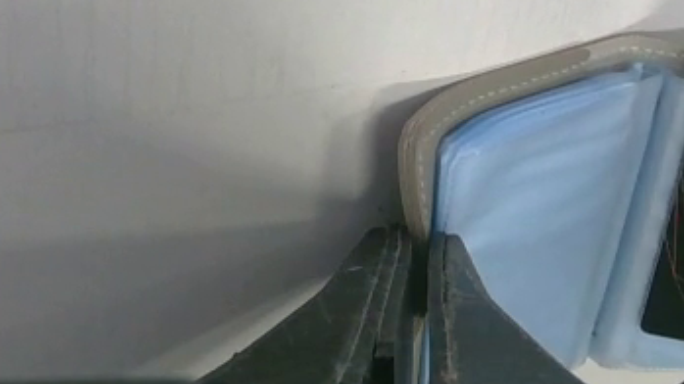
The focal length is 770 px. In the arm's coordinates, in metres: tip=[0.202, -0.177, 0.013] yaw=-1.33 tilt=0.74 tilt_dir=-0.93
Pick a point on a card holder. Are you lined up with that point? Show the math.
Card holder: at (543, 159)
Spot straight below the gripper: (400, 220)
Gap right in the picture ≈ 0.030 m
Gap up in the picture ≈ 0.006 m
Picture right, in the arm's axes = (cos(yaw), sin(yaw)) = (cos(-1.33), sin(-1.33)) = (0.238, -0.971)
Picture up, in the arm's axes = (-sin(yaw), cos(yaw)) = (0.971, 0.238)
Move = gap right * picture right + gap up * picture up = 0.030 * (0.238, -0.971) + 0.006 * (0.971, 0.238) = (0.013, -0.028) m
Goal = tip + move = (0.202, -0.177) + (0.013, -0.028) = (0.215, -0.205) m
Distance to move = sqrt(0.013^2 + (-0.028)^2) = 0.031 m
Lined up (within 0.02 m)? 0.031 >= 0.02, so no
